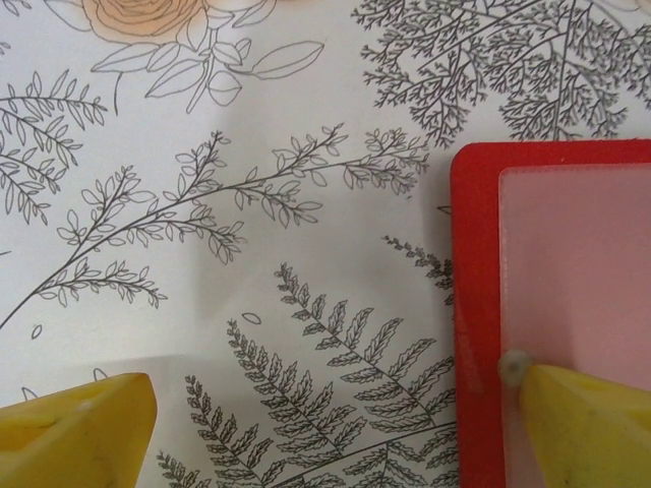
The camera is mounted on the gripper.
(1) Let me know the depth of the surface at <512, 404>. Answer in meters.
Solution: 0.096 m.
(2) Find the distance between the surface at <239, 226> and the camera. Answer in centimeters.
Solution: 10.5 cm.
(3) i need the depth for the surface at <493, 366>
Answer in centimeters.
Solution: 9.5 cm.
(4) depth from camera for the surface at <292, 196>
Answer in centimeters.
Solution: 10.5 cm.
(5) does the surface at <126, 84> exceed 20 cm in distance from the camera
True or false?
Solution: False.
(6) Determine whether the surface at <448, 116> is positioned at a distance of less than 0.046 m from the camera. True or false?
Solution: False.
